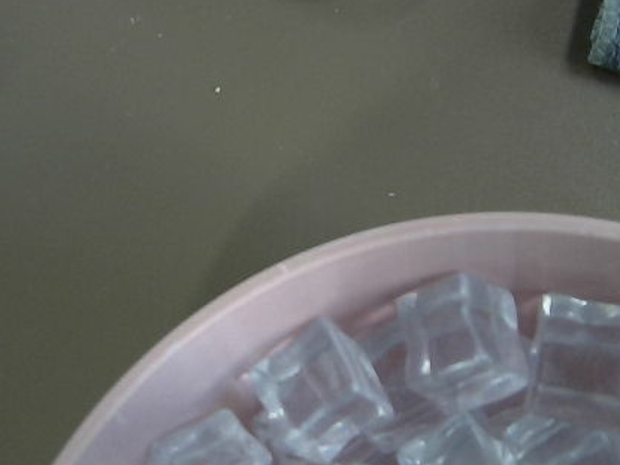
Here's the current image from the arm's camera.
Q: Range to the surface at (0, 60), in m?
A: Roughly 0.269m.
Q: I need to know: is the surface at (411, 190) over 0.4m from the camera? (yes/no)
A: No.
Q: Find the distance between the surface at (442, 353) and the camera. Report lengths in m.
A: Roughly 0.160m.
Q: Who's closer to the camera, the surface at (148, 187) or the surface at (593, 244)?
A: The surface at (593, 244).
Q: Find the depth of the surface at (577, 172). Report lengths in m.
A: Roughly 0.230m.
